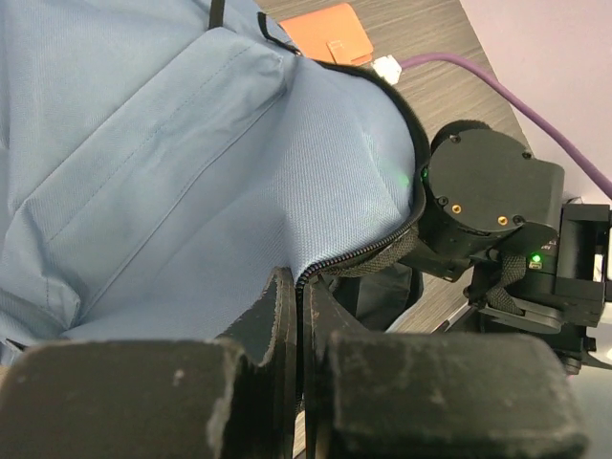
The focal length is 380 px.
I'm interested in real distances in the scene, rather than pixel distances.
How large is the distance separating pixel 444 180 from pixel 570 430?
0.522 feet

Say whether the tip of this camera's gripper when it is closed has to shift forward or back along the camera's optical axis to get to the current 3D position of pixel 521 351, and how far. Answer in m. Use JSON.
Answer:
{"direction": "back", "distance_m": 0.115}

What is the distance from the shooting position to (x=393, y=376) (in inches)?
1.27

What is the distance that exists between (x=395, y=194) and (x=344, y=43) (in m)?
0.34

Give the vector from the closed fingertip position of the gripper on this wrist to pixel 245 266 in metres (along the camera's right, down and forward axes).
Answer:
(-0.027, -0.001, 0.035)

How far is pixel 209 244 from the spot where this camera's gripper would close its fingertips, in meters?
0.08

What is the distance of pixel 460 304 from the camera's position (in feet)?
1.59

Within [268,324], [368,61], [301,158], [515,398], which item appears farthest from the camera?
[368,61]

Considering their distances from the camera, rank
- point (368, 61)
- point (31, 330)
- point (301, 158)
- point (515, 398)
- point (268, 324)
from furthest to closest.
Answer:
1. point (368, 61)
2. point (31, 330)
3. point (301, 158)
4. point (268, 324)
5. point (515, 398)

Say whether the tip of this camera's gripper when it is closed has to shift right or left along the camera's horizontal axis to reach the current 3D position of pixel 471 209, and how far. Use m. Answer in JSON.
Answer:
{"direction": "right", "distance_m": 0.080}

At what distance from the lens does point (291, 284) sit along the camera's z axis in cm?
12.5

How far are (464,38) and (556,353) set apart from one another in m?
0.46

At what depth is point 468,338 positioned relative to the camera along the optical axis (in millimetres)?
35

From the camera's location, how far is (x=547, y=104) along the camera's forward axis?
1.886 ft

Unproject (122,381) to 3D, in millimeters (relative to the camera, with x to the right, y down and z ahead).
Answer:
(-16, 13, 32)

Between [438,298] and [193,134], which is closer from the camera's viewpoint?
[193,134]

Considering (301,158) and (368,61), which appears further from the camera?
(368,61)

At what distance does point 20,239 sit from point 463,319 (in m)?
0.46

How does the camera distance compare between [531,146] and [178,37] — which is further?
[531,146]

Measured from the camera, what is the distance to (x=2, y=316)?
208 millimetres

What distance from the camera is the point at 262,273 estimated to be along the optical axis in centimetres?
17.3

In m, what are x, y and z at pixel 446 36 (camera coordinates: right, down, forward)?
(0.207, -0.290, 0.553)

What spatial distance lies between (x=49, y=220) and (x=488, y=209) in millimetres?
241

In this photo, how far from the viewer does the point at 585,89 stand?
53.0cm

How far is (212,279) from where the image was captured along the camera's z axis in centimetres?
20.3

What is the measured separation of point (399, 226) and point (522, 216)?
6.2 cm

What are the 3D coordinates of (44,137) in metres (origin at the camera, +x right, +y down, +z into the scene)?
(-0.152, -0.055, 0.215)
